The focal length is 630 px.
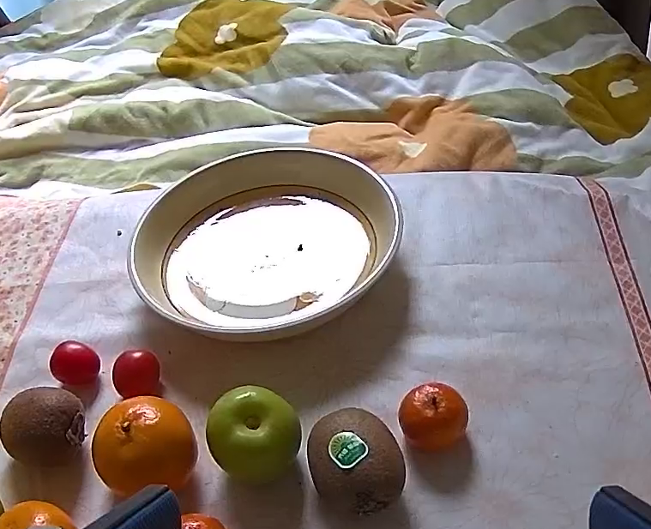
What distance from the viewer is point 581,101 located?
92.8 centimetres

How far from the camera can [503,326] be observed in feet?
1.366

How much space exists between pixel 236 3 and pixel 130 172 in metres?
0.450

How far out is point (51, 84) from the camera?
3.710ft

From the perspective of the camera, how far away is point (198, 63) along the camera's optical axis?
108.8 centimetres

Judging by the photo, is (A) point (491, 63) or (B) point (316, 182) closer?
(B) point (316, 182)

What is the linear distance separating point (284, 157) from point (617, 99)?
63.9cm

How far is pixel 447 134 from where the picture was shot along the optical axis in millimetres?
869

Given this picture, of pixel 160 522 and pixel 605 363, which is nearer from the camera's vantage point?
pixel 160 522

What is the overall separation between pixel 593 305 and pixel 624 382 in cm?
6.8

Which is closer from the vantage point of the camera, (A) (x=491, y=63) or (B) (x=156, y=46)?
(A) (x=491, y=63)

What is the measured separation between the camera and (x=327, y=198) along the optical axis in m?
0.515

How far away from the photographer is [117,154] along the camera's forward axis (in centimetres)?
97.0

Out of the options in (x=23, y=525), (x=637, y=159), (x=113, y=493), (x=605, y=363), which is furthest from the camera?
(x=637, y=159)

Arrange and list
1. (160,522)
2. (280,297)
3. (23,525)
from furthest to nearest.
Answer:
1. (280,297)
2. (23,525)
3. (160,522)

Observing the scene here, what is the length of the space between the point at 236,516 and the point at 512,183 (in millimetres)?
354

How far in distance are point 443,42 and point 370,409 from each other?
0.789 meters

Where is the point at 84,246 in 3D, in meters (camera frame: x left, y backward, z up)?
(0.206, -0.522, 0.019)

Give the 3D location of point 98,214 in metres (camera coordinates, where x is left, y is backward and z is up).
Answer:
(0.205, -0.553, 0.048)

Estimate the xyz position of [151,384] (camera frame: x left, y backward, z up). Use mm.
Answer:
(112, -395, -75)

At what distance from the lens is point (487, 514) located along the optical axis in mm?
322

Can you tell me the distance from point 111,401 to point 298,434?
0.143 meters

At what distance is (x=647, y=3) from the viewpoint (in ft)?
4.321
